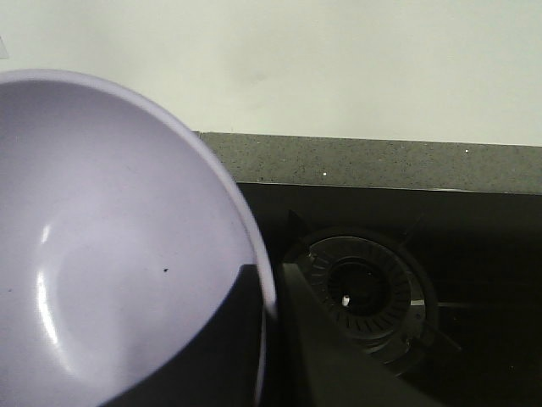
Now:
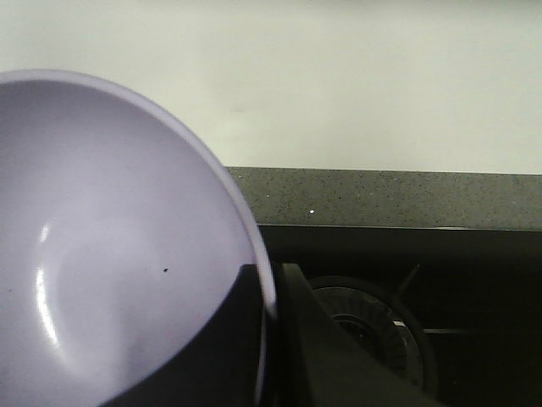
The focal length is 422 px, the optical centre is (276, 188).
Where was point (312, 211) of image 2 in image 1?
[324, 173]
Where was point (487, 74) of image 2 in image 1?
[489, 45]
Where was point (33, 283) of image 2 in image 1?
moved
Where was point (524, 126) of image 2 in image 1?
[524, 97]
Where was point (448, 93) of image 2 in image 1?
[453, 63]
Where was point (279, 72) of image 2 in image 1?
[298, 41]
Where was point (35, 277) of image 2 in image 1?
moved
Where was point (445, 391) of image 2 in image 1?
[445, 325]
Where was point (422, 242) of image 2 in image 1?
[426, 201]
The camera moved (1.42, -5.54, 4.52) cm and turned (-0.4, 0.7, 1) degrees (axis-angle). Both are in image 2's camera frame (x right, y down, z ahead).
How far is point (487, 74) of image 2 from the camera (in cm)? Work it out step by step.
In image 1: (489, 45)
Lens distortion: small
Without the rotation = (489, 45) rotated by (0.4, -0.7, -1) degrees = (481, 39)
Parallax in y = 39 - 74 = -35 px
Pixels from centre = 39 - 188 = -149 px
Depth = (focal length * move down - pixels from centre * move ahead) / parallax = (422 * (-5.54) - (-149) * 4.52) / (-35) = (-2337.88 - (-673.48)) / (-35) = -1664.4 / (-35) = 47.6 cm
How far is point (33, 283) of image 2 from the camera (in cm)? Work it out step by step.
In image 1: it moved, so can't triangulate
Depth by eye ≈ 15.6 cm
